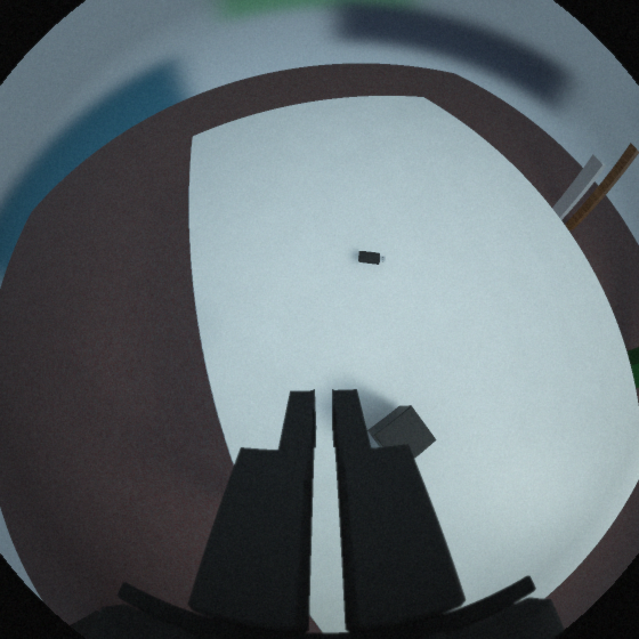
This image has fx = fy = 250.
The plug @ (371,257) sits 0.28 m from the camera.
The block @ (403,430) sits 0.18 m from the camera.
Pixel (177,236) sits 1.16 m from the camera.
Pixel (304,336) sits 0.26 m from the camera.
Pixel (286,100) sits 1.77 m from the camera.
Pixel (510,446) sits 0.20 m from the camera.
